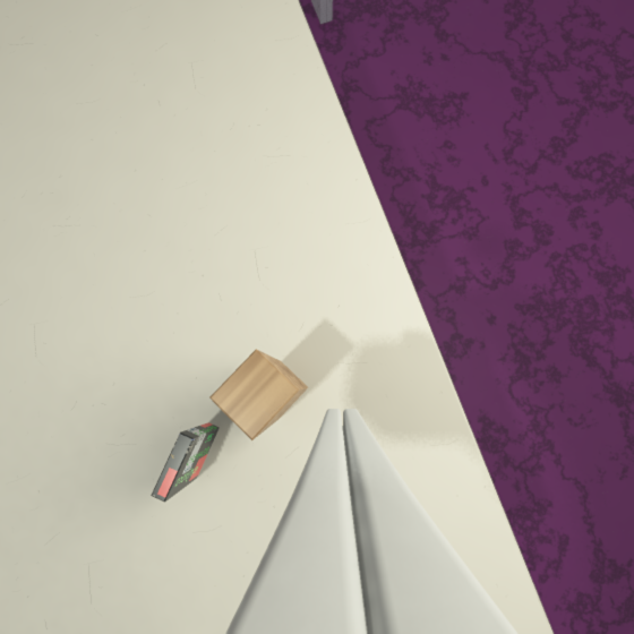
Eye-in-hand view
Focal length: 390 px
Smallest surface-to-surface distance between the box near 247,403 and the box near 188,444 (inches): 1.4
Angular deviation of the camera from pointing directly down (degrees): 10
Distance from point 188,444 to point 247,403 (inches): 2.9
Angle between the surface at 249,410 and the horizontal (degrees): 0
